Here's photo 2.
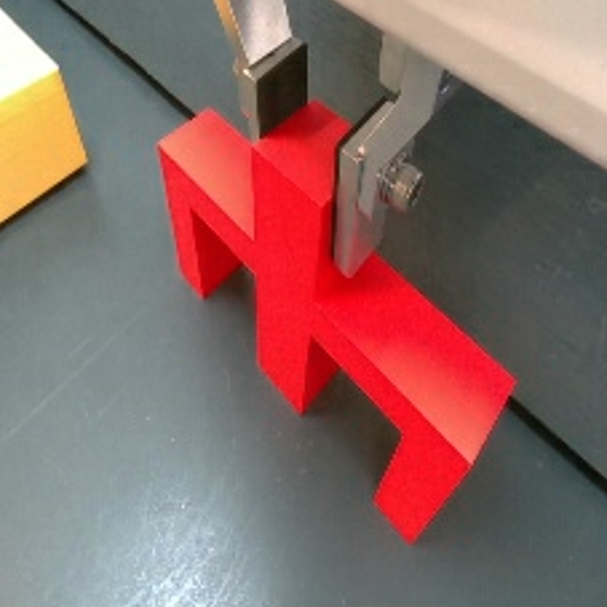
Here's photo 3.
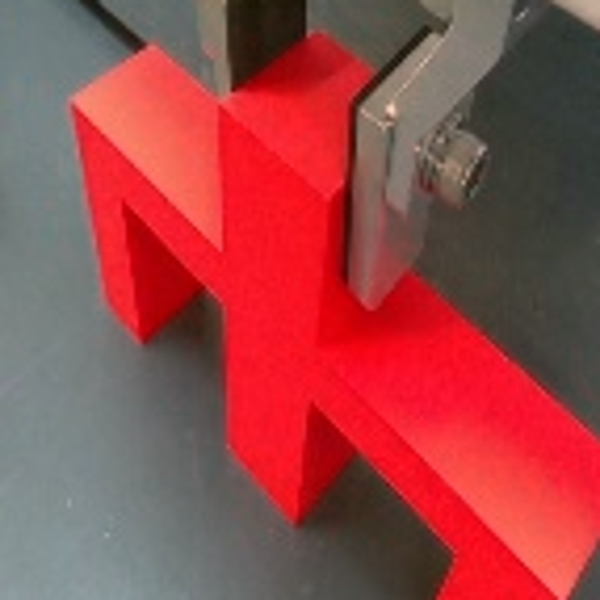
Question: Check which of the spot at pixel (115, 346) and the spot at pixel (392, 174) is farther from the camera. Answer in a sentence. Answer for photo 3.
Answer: Of the spot at pixel (115, 346) and the spot at pixel (392, 174), the more distant from the viewpoint is the spot at pixel (115, 346).

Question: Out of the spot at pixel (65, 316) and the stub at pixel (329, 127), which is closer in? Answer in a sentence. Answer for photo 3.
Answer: For the spot at pixel (65, 316) versus the stub at pixel (329, 127), closer to the camera is the stub at pixel (329, 127).

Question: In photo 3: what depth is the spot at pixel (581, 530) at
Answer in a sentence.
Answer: As far as I can tell, the spot at pixel (581, 530) is 12.7 centimetres from the camera.

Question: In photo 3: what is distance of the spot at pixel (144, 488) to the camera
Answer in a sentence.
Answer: The spot at pixel (144, 488) has a depth from the camera of 19.8 centimetres.

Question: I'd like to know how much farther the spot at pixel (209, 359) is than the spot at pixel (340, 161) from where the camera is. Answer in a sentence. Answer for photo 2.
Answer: Taking the spot at pixel (340, 161) as the reference, the spot at pixel (209, 359) is farther away by 9.6 centimetres.

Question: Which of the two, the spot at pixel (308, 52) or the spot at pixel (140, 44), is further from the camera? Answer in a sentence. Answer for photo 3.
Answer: Of the pair the spot at pixel (308, 52) and the spot at pixel (140, 44), the one farther out is the spot at pixel (140, 44).

